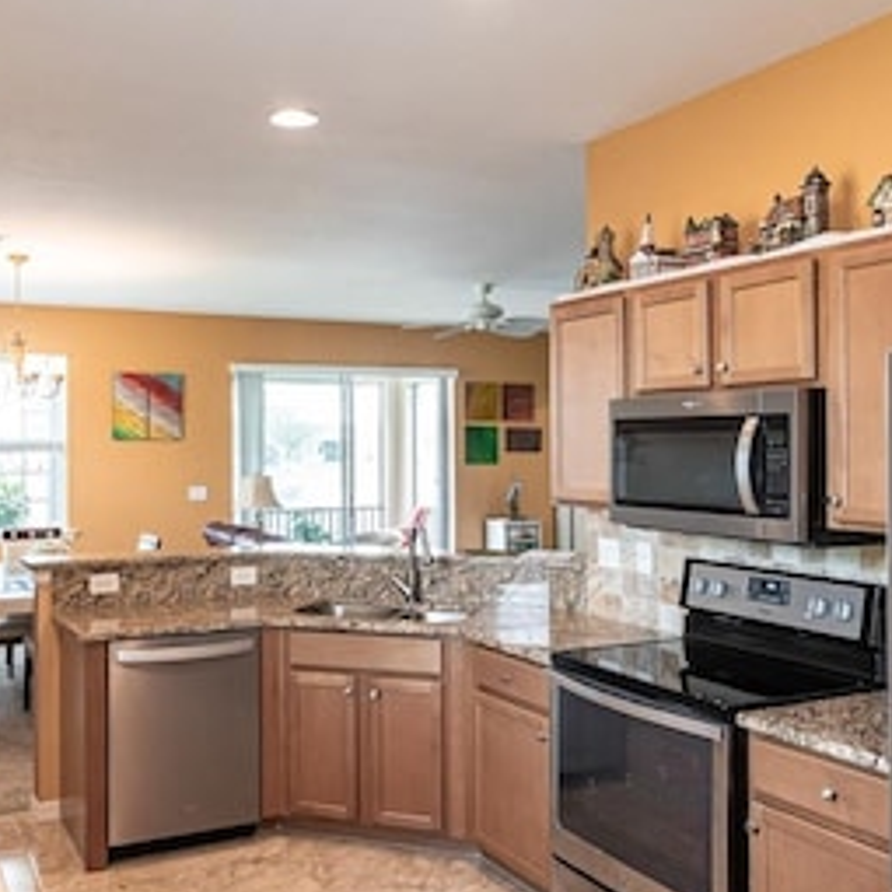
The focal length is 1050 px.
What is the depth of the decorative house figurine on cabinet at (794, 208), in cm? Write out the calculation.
Edge pixels: (758, 243), (831, 189)
Real size ≈ 25.0 cm
Size in pixels = √((831 - 758)² + (243 - 189)²) = 91 px
Distance = focal length · real size / size in pixels = 1050 · 25.0 / 91 = 288.5 cm
